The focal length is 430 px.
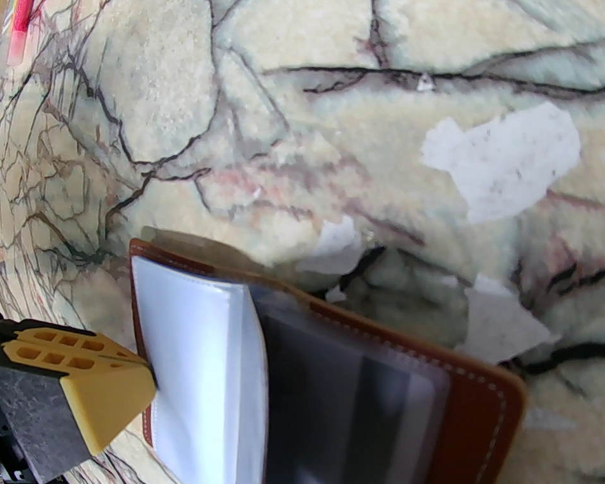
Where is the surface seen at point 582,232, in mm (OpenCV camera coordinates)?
(56, -3, 71)

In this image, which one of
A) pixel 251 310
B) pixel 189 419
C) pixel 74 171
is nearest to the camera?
pixel 251 310

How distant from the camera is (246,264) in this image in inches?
5.22

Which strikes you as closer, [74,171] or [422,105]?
[422,105]

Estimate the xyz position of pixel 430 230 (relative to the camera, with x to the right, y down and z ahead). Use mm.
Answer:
(29, -3, 93)

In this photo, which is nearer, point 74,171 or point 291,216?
point 291,216

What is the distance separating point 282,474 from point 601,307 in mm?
104

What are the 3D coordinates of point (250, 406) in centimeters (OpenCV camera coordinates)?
(-1.5, 4.8, 11.8)

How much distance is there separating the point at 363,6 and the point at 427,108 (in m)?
0.034

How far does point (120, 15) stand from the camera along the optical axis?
181mm

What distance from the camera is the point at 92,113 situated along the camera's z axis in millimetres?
203

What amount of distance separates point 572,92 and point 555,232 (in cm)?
2.9

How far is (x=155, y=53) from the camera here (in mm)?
160

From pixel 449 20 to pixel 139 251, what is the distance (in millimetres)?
141

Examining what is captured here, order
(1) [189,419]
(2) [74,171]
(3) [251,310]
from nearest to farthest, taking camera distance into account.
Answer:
(3) [251,310] → (1) [189,419] → (2) [74,171]

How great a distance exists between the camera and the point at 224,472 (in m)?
0.131

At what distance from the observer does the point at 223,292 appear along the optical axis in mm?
124

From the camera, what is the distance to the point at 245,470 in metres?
0.120

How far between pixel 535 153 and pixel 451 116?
0.021m

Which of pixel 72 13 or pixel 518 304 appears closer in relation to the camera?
pixel 518 304

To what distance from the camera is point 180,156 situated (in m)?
0.151

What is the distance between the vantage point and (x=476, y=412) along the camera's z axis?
80 millimetres
